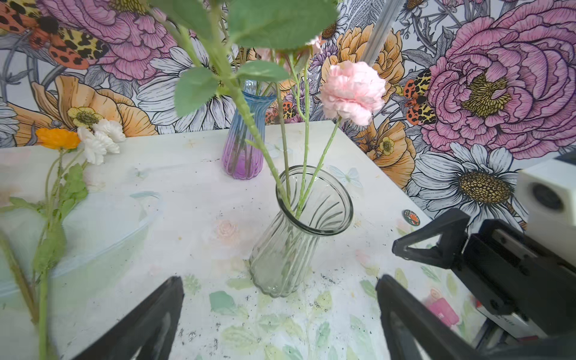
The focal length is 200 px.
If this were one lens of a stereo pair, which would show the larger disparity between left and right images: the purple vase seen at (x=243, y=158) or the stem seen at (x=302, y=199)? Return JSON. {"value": "the stem"}
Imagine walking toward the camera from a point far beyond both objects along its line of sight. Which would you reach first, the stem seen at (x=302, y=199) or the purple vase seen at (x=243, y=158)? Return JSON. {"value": "the purple vase"}
